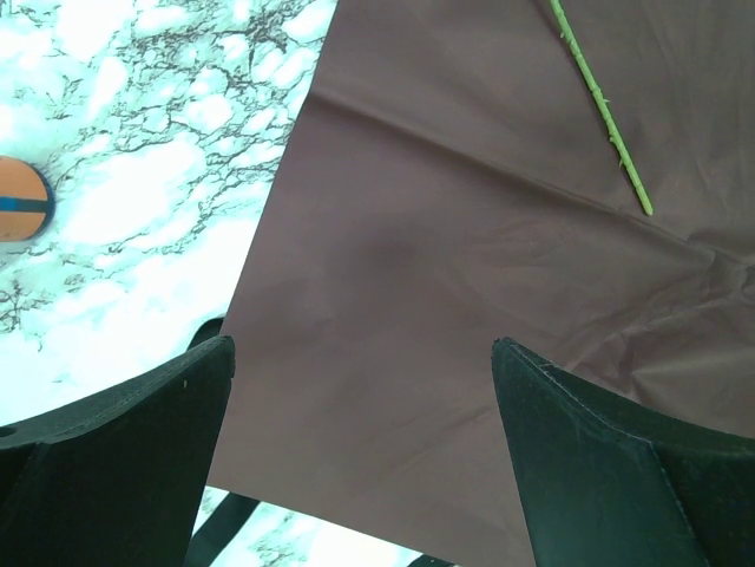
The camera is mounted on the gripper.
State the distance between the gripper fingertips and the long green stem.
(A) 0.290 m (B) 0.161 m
(A)
